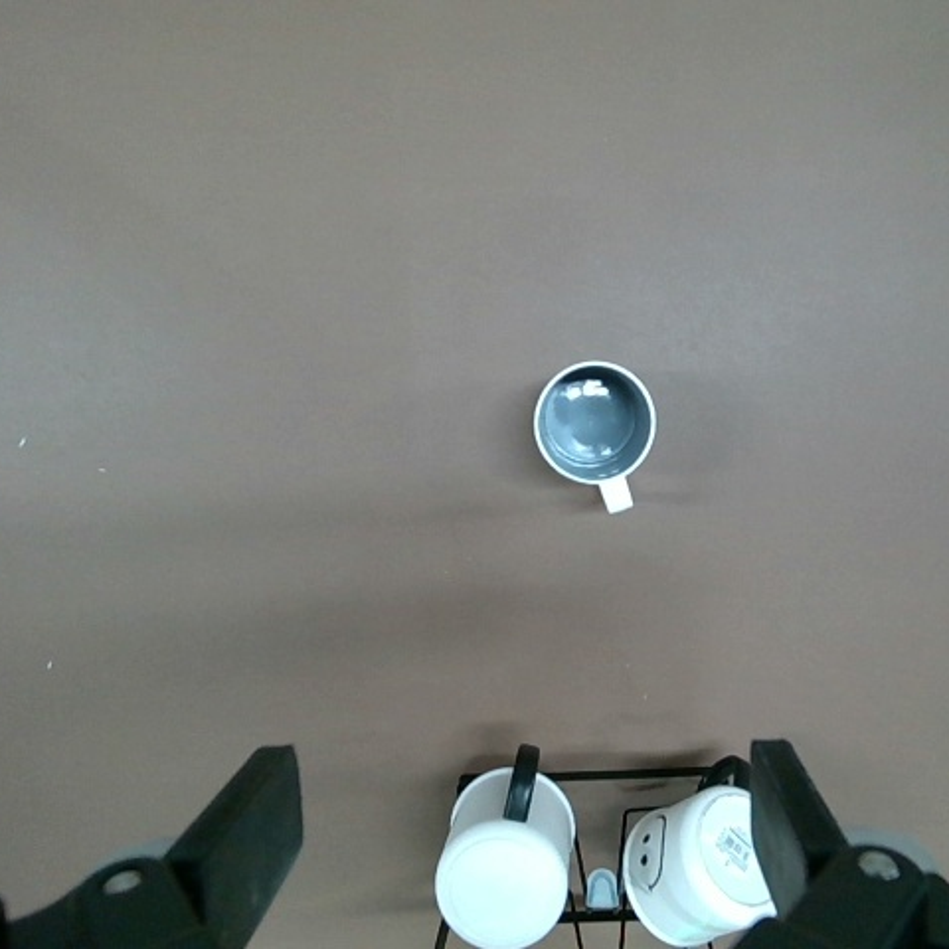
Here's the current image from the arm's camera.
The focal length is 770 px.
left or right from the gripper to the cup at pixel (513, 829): Left
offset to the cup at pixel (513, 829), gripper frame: 28 mm to the left / 208 mm down / 314 mm forward
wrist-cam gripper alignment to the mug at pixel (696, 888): 90 mm to the right / 236 mm down
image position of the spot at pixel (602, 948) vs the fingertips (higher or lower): Lower
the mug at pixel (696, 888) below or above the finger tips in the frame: Below
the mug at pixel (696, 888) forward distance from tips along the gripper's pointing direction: 291 mm
